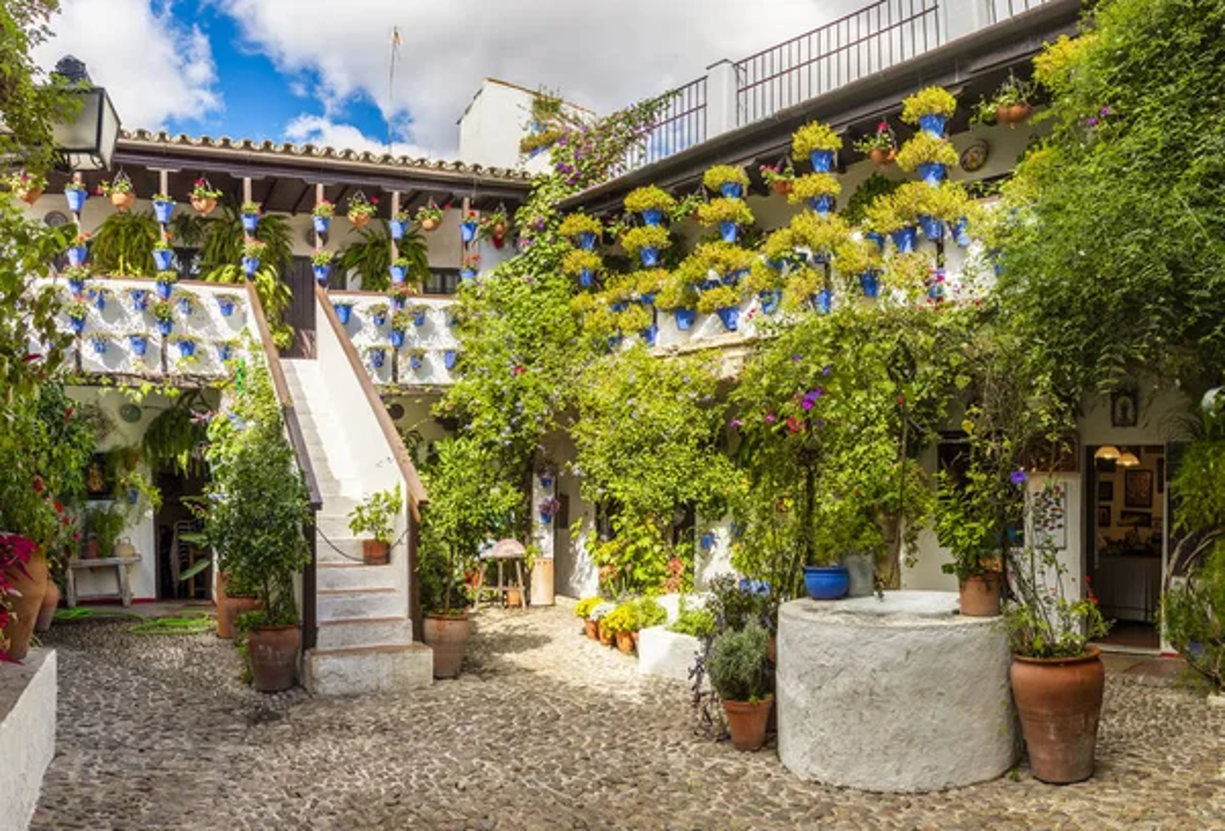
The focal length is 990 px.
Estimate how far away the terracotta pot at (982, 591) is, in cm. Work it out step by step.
Endpoints: (981, 572), (981, 617)
Real span ≈ 27.7 cm
Span in pixels = 617 - 572 = 45 px
Depth = focal length × real span / span in pixels = 990 × 27.7 / 45 = 609.4 cm
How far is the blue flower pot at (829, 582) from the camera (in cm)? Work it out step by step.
Endpoints: (803, 582), (850, 582)
Real span ≈ 31.8 cm
Span in pixels = 850 - 803 = 47 px
Depth = focal length × real span / span in pixels = 990 × 31.8 / 47 = 669.8 cm
